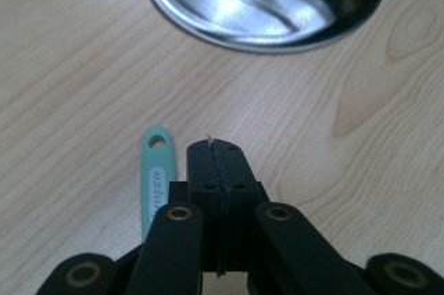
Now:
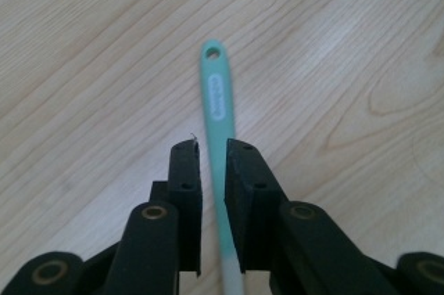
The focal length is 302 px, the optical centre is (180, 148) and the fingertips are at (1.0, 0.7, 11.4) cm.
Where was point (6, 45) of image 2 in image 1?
out of view
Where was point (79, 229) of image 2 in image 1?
out of view
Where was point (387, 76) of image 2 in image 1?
[293, 162]
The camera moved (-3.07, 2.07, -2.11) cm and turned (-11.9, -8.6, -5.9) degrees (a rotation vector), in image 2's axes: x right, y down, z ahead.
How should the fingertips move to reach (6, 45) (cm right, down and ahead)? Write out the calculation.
In image 1: out of view, so can't triangulate
Depth by eye ≈ 18.6 cm
Right of the camera ≈ -10.8 cm
Down from the camera ≈ -6.5 cm
From the fingertips = (right, down, depth) - fingertips = (-10.8, -6.5, 18.6) - (1.0, 0.7, 11.4) = (-11.8, -7.2, 7.2) cm
Between the fingers? no
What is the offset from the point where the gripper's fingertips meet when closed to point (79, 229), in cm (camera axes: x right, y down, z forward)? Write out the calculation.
In image 1: out of view, so can't triangulate
Depth by eye ≈ 15.8 cm
Right of the camera = (x - centre x) · depth / focal length = (79 - 180) · 15.8 / 302 = -5.3 cm
Down from the camera = (y - centre y) · depth / focal length = (229 - 148) · 15.8 / 302 = 4.2 cm
From the fingertips = (right, down, depth) - fingertips = (-5.3, 4.2, 15.8) - (1.0, 0.7, 11.4) = (-6.3, 3.5, 4.4) cm
Between the fingers? no
